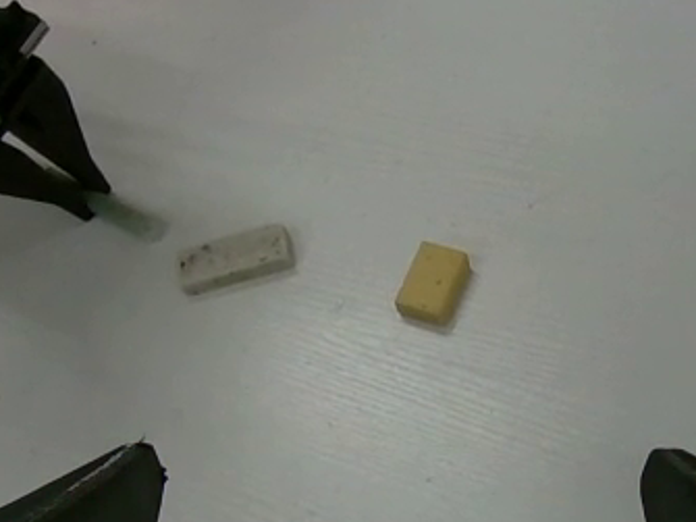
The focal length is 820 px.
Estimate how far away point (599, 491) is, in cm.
31.1
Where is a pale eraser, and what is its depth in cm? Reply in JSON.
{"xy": [237, 258], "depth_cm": 37.7}
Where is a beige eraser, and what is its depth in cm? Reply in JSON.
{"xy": [433, 277], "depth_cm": 35.1}
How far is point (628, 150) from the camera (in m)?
0.371
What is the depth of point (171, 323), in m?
0.382
